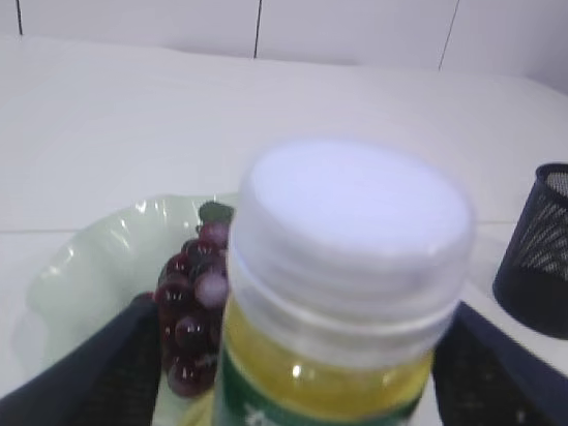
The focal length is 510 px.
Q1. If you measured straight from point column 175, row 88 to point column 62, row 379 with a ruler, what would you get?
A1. Taking depth into account, point column 175, row 88 and point column 62, row 379 are 0.697m apart.

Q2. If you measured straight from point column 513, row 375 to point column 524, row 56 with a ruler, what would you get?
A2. Taking depth into account, point column 513, row 375 and point column 524, row 56 are 1.142m apart.

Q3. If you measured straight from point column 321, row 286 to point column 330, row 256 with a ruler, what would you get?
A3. Taking depth into account, point column 321, row 286 and point column 330, row 256 are 0.005m apart.

